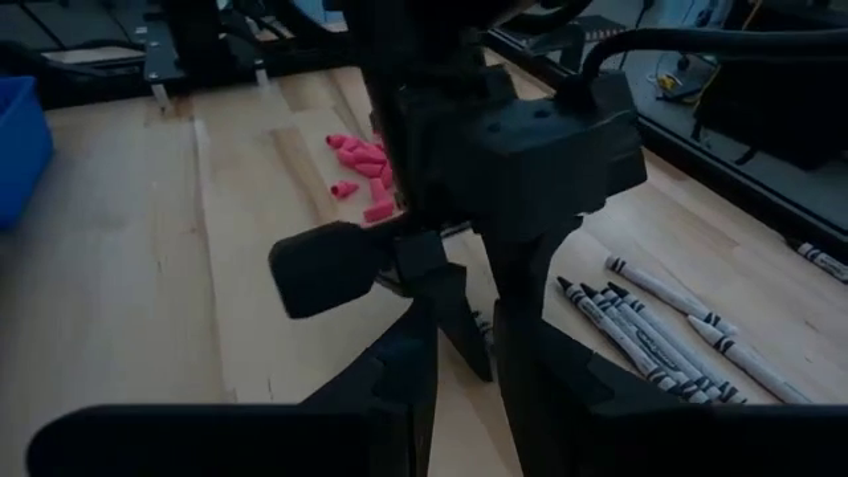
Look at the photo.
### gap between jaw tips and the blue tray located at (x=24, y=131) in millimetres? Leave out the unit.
407

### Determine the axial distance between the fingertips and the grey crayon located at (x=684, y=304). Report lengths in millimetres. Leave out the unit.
133

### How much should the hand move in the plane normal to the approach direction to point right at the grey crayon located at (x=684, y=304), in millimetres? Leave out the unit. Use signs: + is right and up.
[142, -70]

